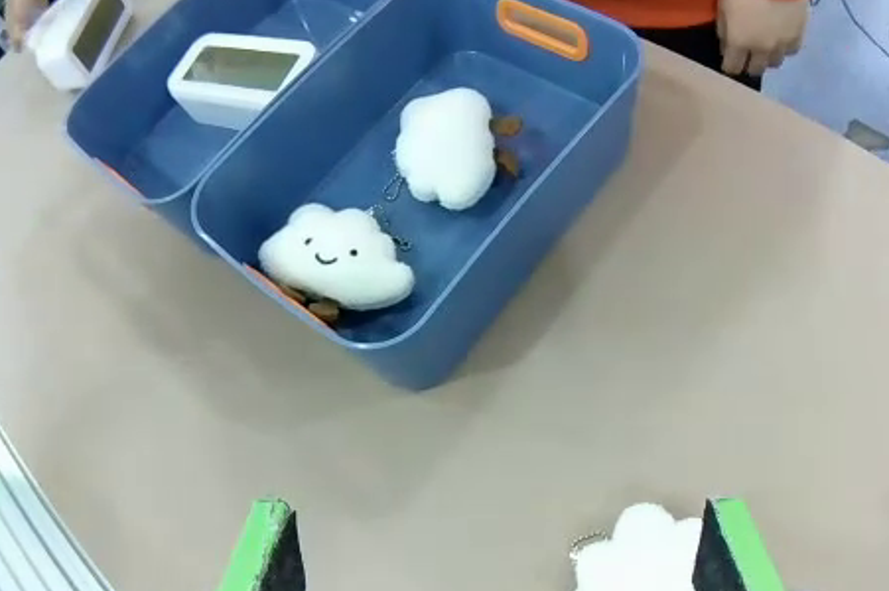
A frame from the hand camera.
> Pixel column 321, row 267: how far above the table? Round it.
6 centimetres
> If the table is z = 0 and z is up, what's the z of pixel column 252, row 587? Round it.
32 centimetres
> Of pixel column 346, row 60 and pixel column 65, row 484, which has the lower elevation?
pixel column 65, row 484
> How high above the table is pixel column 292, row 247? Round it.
6 centimetres
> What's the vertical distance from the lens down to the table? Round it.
43 centimetres
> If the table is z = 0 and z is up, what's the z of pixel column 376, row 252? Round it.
5 centimetres
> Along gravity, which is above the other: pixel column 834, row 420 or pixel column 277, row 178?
pixel column 277, row 178
